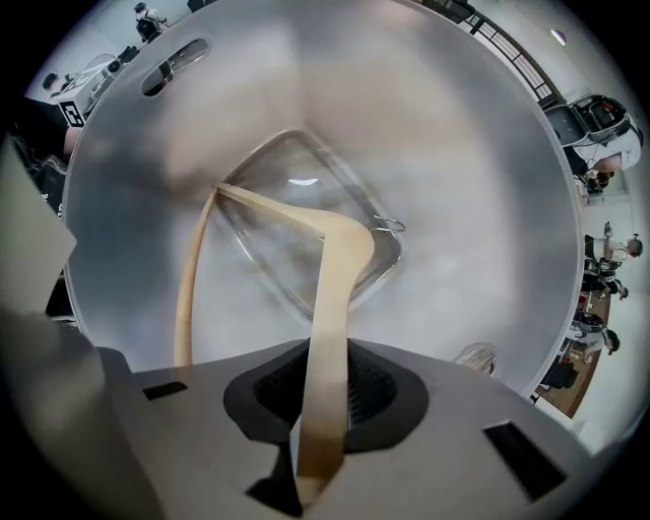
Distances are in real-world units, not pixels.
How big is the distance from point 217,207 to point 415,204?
354 mm

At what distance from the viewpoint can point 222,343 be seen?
0.855ft

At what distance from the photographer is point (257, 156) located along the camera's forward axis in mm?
223

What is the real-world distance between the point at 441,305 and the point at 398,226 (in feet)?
0.589

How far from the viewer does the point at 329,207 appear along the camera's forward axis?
23.6cm

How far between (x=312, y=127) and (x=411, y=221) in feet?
0.792

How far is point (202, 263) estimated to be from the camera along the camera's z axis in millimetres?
251

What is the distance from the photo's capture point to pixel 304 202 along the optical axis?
0.235 m

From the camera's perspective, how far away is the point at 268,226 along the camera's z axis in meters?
0.242

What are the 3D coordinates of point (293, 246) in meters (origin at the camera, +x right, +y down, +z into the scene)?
(-0.057, -0.028, 0.245)

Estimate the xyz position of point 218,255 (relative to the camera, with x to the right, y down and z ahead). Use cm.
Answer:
(-20.5, -1.5, 25.2)

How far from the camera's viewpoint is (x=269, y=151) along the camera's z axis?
22.3cm

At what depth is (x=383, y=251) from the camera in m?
0.245

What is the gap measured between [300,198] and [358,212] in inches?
3.78
